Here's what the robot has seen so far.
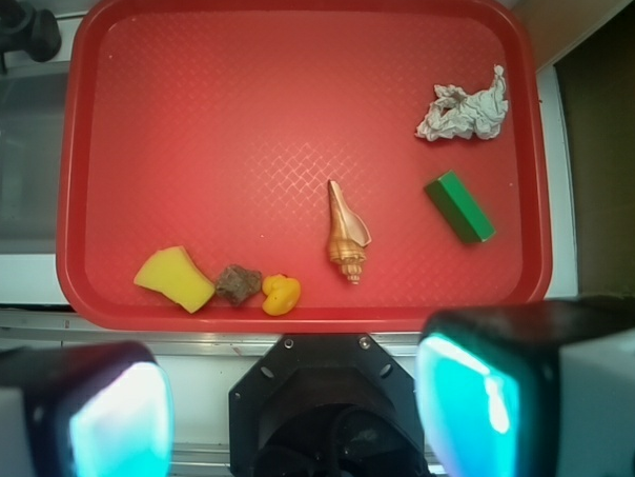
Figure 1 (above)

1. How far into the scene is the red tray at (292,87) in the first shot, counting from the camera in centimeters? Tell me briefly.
Depth: 29.5 cm.
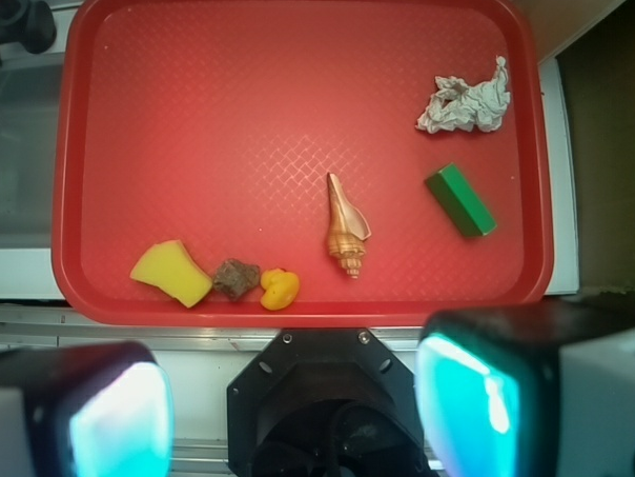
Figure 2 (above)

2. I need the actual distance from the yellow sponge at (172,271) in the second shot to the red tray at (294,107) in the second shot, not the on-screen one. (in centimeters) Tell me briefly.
Close to 16.5 cm.
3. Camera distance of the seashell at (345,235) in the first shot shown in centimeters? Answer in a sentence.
I'd say 26.5 cm.
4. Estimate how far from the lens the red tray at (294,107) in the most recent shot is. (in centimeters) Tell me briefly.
Estimated at 28.8 cm.
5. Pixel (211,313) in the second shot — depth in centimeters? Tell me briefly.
Depth: 26.0 cm.
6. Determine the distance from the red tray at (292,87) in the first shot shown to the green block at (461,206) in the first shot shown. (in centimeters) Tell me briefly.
Somewhere around 17.0 cm.
